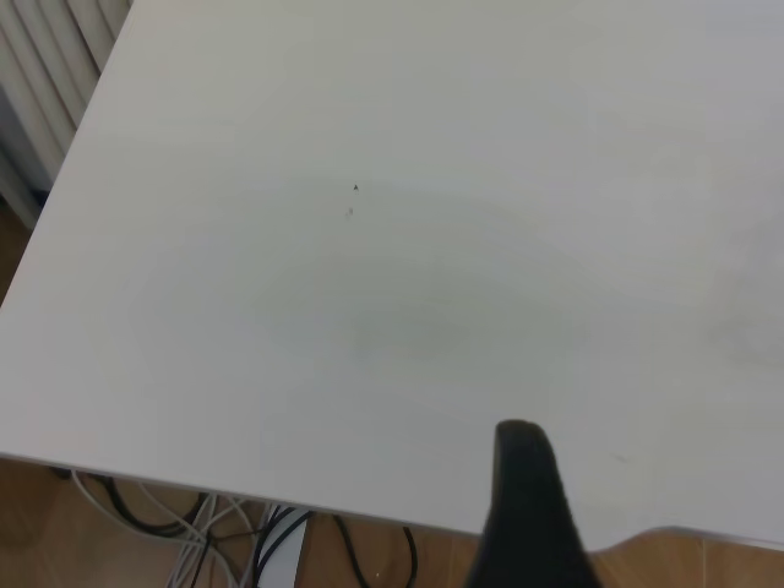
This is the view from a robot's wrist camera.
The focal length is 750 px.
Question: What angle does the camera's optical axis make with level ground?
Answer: Approx. 64 degrees.

